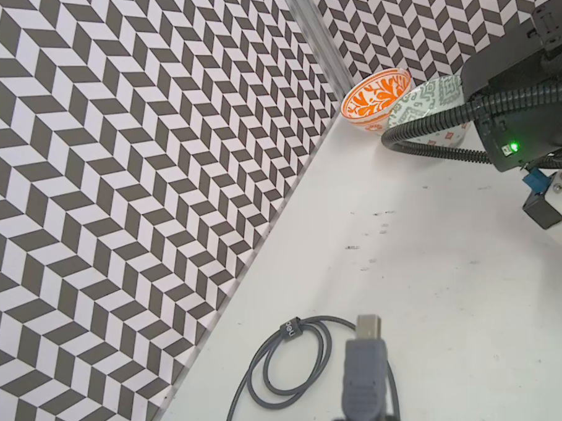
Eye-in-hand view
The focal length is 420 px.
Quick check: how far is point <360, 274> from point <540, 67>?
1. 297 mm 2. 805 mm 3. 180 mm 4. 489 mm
1
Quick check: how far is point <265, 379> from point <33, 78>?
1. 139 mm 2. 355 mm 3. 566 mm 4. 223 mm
2
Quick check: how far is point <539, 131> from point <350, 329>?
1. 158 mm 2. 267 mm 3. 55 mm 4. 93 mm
2
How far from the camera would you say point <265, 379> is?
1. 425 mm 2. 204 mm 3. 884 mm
1
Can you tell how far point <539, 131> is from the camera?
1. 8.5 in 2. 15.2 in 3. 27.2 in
1
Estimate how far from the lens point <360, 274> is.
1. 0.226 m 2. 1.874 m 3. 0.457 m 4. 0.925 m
3
